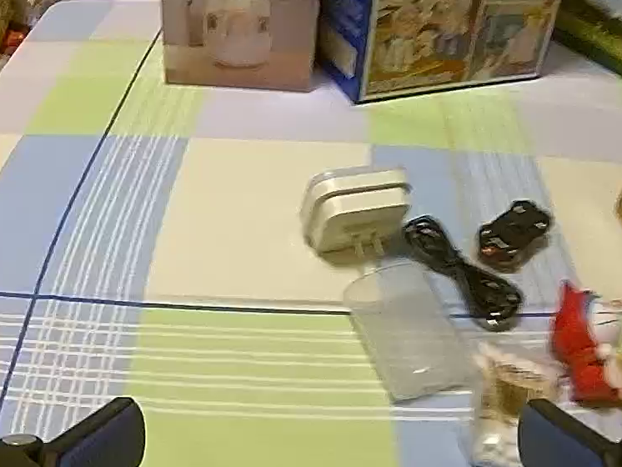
How wide must the gripper open to fit around the white charger at pixel column 351, row 206, in cm? Answer: 6.5 centimetres
Give me the depth of the white charger at pixel column 351, row 206. Use cm. Answer: 36.6 centimetres
